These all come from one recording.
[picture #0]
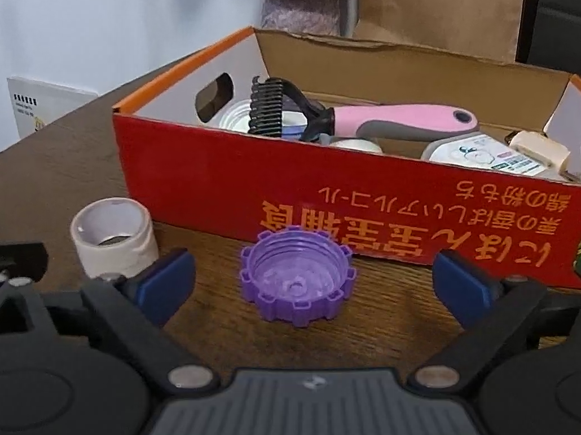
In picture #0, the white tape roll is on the left.
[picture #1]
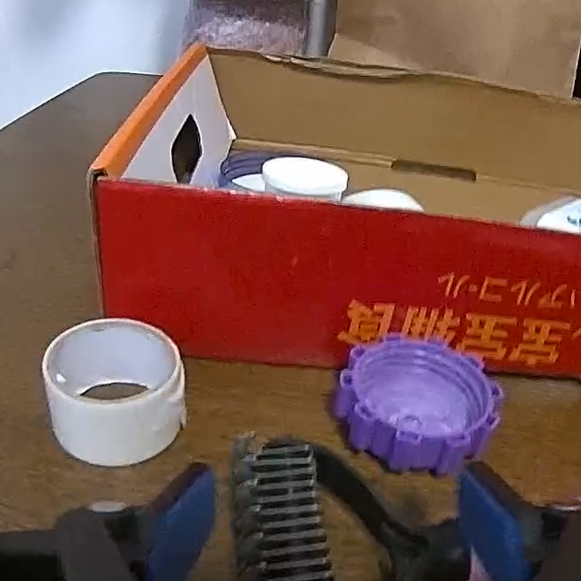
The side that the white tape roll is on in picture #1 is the left.
